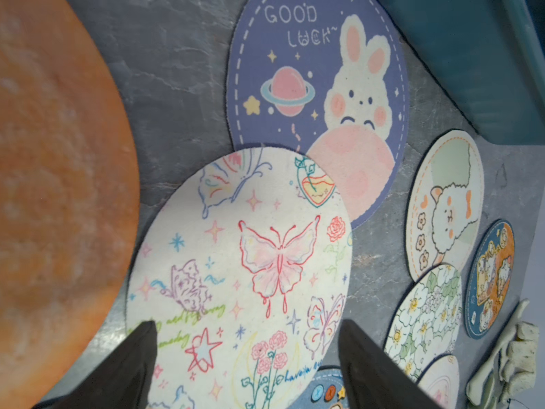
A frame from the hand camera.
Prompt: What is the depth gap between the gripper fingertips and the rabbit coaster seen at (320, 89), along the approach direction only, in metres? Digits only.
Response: 0.114

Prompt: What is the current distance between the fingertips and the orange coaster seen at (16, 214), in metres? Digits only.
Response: 0.101

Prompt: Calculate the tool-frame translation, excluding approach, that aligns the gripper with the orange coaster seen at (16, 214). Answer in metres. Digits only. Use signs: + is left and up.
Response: [0.089, 0.043]

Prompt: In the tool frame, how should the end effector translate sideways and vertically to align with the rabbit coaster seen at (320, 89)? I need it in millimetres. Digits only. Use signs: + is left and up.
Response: [-55, 81]

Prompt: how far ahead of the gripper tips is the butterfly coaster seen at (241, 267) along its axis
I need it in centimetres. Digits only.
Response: 5.4

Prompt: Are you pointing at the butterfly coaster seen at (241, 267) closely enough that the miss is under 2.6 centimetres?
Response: Yes.

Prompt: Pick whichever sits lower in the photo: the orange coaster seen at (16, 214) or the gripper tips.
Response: The gripper tips.

